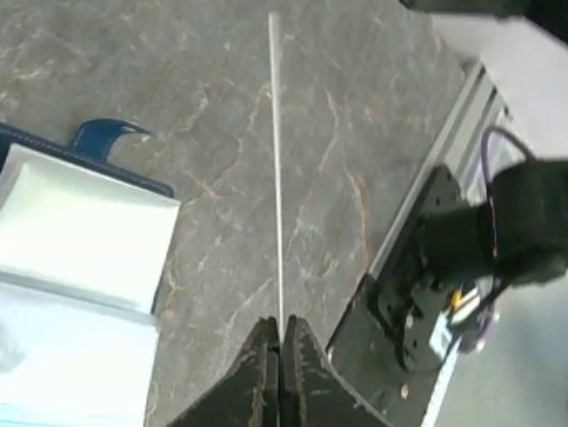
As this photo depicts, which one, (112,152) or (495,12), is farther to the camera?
(112,152)

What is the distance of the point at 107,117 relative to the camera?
370 mm

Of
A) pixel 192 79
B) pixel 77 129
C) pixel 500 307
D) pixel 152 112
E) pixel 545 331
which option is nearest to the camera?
pixel 77 129

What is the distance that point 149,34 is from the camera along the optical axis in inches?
16.09

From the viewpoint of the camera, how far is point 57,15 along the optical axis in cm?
36.3

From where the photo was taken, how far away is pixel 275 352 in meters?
0.116

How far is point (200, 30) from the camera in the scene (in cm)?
44.3

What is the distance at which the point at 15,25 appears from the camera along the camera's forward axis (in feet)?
1.126

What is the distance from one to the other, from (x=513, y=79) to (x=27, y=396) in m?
0.667

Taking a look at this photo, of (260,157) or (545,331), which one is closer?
(260,157)

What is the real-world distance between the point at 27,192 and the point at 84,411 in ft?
0.346

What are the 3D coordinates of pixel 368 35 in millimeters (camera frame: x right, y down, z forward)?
(78, -162, 604)

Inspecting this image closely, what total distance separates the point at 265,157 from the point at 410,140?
0.203 m

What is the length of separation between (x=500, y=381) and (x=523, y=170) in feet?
0.772

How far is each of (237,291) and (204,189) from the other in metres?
0.067

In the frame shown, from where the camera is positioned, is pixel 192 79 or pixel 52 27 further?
pixel 192 79

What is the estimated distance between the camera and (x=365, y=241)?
520 millimetres

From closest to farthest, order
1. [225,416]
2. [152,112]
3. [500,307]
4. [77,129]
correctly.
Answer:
1. [225,416]
2. [77,129]
3. [152,112]
4. [500,307]

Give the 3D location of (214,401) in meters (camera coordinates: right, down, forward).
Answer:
(-0.010, 0.027, 0.092)

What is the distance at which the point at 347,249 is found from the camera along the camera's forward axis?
501mm

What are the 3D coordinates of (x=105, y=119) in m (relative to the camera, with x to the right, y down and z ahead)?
(-0.093, -0.049, 0.343)

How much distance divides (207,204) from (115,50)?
10.5cm

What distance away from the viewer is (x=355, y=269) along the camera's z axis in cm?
50.1
